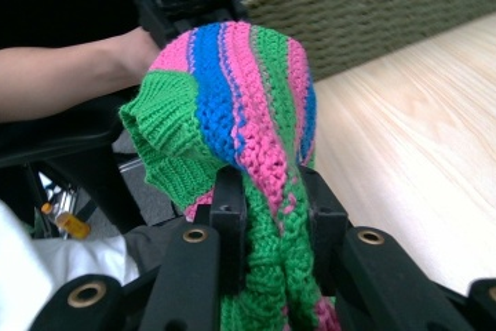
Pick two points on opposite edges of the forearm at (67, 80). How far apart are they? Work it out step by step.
True span ≈ 6.8 cm
Edge pixels: (62, 47), (71, 105)
Span in the image = √((71 - 62)² + (105 - 47)²) = 59 px
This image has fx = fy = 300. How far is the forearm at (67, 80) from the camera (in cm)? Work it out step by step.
Depth = focal length · true span / span in the image = 300 · 6.8 / 59 = 34.6 cm
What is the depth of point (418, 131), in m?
0.281
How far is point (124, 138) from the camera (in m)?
1.521
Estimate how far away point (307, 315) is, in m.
0.082
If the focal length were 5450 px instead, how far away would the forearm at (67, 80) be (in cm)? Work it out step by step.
Depth = focal length · true span / span in the image = 5450 · 6.8 / 59 = 628.1 cm
